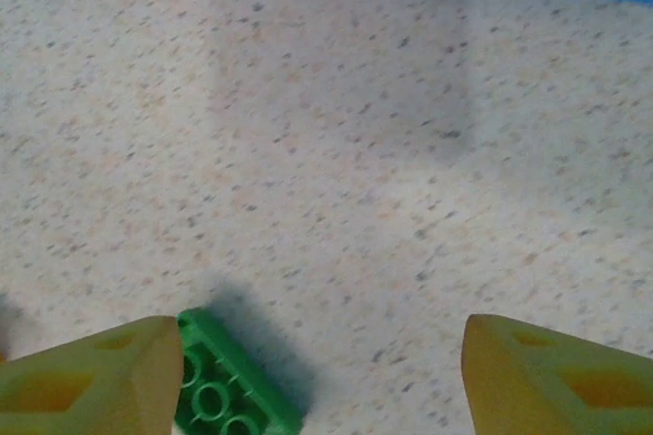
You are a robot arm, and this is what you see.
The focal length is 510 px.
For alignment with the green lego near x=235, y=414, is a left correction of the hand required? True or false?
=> true
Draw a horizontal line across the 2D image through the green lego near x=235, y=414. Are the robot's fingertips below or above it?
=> above
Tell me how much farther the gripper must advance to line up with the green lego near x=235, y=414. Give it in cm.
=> 6.0 centimeters
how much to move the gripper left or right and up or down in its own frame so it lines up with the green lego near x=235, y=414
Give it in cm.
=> left: 3.1 centimeters and down: 10.2 centimeters
